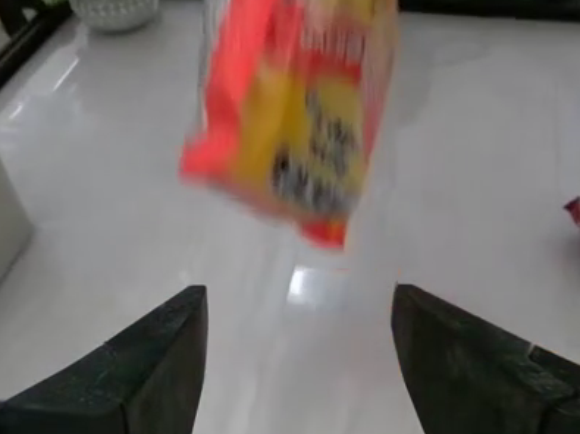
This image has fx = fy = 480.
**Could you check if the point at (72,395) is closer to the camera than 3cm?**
No.

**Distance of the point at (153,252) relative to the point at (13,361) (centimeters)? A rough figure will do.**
About 11cm.

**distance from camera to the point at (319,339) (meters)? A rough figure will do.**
It's about 0.28m away.

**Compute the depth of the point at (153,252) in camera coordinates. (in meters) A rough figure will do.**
It's roughly 0.32m from the lens.

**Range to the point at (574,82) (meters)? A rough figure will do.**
The camera is 0.42m from the point at (574,82).

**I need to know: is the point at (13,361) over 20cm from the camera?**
Yes.

